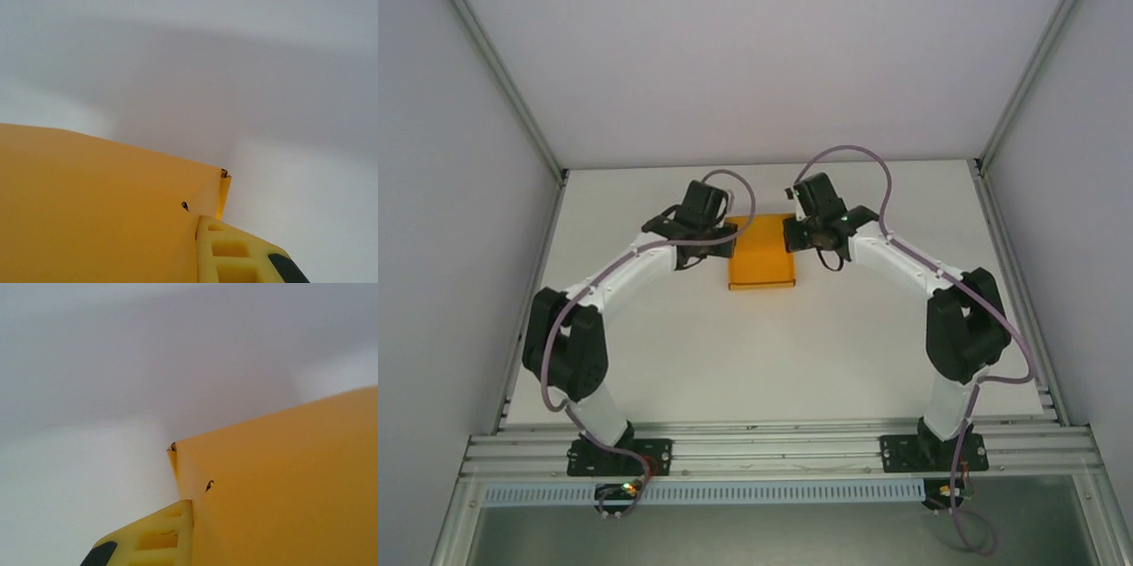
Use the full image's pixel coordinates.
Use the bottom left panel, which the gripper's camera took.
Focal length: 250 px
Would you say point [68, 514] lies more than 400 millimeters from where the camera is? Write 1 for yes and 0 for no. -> 0
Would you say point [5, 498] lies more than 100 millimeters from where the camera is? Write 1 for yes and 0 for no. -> 1
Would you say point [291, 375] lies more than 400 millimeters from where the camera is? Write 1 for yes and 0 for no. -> 0
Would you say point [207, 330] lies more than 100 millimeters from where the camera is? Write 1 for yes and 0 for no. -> 1
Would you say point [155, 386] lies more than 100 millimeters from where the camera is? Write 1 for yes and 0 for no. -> 1
